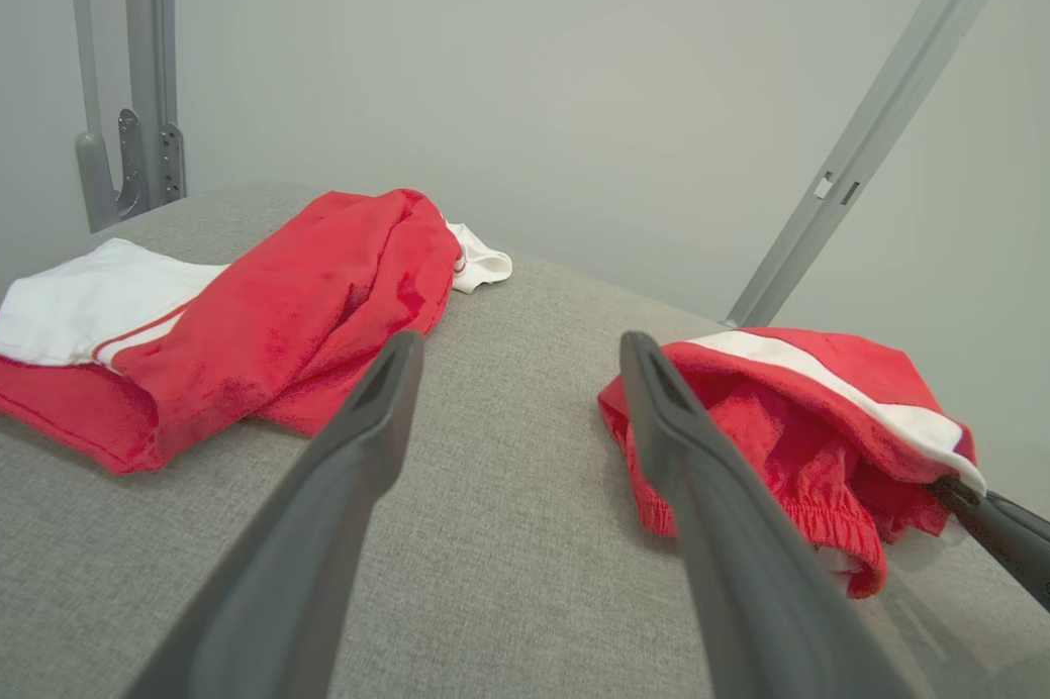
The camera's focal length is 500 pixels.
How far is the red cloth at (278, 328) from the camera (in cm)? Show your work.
True size ≈ 22.7 cm
Edge pixels: (22, 420), (452, 267)
Size in pixels = √((452 - 22)² + (420 - 267)²) = 456 px
Distance = focal length · true size / size in pixels = 500 · 22.7 / 456 = 24.9 cm
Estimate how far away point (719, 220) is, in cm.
74.5
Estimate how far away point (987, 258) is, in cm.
70.7
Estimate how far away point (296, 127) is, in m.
0.78
